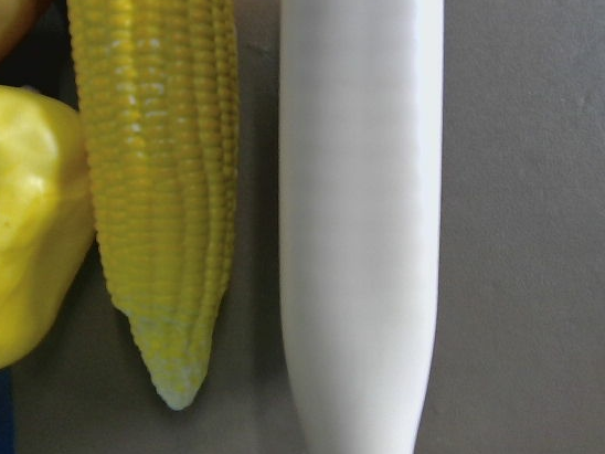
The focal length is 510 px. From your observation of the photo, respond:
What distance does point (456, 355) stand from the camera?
0.188 meters

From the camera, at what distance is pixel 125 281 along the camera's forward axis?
6.03 inches

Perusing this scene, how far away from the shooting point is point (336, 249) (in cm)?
10.3

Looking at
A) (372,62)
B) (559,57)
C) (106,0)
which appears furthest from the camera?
(559,57)

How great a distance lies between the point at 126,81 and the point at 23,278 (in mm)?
69

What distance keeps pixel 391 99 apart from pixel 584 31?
0.123 m

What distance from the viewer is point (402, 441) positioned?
10.6cm

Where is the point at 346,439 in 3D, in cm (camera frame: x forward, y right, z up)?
(10.5, 0.9, -4.3)

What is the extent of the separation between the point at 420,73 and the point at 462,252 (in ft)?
0.324

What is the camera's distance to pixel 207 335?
6.53 inches

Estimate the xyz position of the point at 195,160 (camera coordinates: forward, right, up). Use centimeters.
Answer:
(15.0, -3.1, 1.9)

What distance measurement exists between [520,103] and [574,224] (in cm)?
4.8

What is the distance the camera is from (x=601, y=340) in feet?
0.606

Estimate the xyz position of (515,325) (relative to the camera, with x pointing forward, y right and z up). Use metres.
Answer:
(0.186, 0.077, -0.036)

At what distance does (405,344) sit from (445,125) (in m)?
0.105

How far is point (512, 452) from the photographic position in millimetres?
188

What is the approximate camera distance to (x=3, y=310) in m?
0.155

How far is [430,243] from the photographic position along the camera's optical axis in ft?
0.350

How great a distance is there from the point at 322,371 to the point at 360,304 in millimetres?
16

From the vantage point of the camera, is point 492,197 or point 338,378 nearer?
point 338,378

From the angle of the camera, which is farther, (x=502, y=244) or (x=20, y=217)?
(x=502, y=244)

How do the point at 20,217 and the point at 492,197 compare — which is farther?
the point at 492,197

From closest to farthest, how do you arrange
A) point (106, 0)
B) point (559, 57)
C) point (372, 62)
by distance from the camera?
point (372, 62), point (106, 0), point (559, 57)
